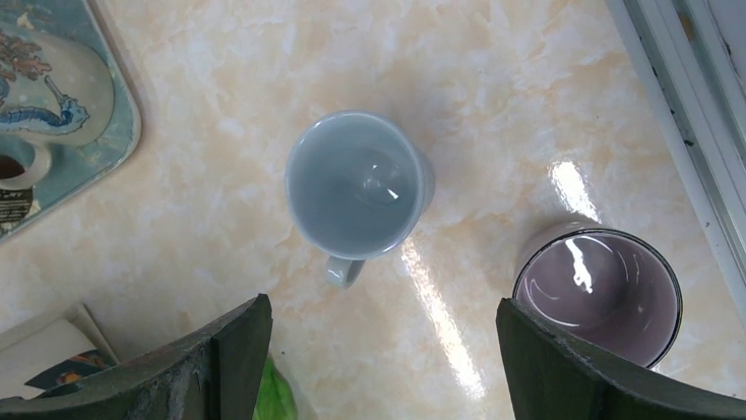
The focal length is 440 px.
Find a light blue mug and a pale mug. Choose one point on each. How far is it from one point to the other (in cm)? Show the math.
Light blue mug: at (358, 175), depth: about 32.7 cm
Pale mug: at (38, 76), depth: about 32.9 cm
Difference in the image plane: about 25.5 cm
Depth difference = 32.9 - 32.7 = 0.2 cm
Distance = sqrt(difference in the image plane^2 + depth difference^2) = sqrt(25.5^2 + 0.2^2) = 25.5 cm
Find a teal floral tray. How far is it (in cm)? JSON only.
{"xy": [70, 167], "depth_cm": 41.5}
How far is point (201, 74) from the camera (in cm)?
37.4
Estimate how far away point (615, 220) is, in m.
0.314
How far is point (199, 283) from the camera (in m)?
0.405
